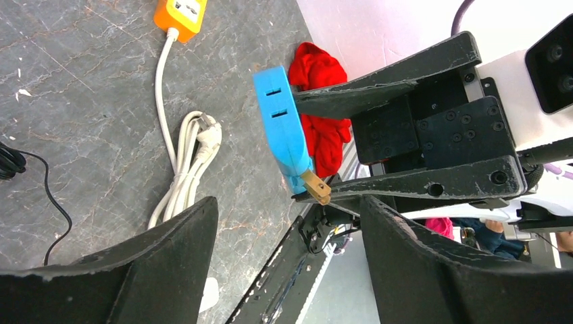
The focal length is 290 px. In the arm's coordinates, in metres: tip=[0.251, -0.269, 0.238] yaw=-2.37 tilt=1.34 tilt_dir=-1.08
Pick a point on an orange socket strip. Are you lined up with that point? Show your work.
Orange socket strip: at (178, 13)
Where the gripper would land if lowered vertically: (107, 229)
Gap right in the image: about 0.018 m
Gap up in the image: about 0.263 m
Image right, in the arm's axes = (cos(yaw), sin(yaw)) = (cos(-2.37), sin(-2.37)) = (-0.717, -0.697)
Image up, in the arm's axes = (-sin(yaw), cos(yaw)) = (0.697, -0.717)
Move = gap right * image right + gap up * image up = 0.018 * (-0.717, -0.697) + 0.263 * (0.697, -0.717) = (0.170, -0.201) m
New position = tip + move = (0.251, -0.269) + (0.170, -0.201) = (0.421, -0.470) m
Distance to move = sqrt(0.170^2 + (-0.201)^2) = 0.263 m
Lined up (within 0.02 m)? 0.263 >= 0.02, so no
